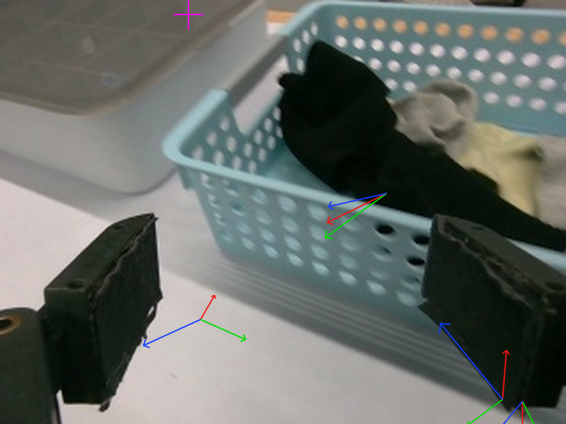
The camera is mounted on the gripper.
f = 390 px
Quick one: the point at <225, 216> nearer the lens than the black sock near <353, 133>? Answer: yep
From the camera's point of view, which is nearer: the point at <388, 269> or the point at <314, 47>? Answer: the point at <388, 269>
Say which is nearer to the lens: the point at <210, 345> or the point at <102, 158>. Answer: the point at <210, 345>
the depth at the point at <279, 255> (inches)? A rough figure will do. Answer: 9 inches
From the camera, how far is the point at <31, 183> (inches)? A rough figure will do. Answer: 12 inches
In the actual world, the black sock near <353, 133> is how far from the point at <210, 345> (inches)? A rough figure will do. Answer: 6 inches
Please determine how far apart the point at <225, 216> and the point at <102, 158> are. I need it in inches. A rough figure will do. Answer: 4 inches
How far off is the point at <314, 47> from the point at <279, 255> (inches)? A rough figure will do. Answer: 6 inches
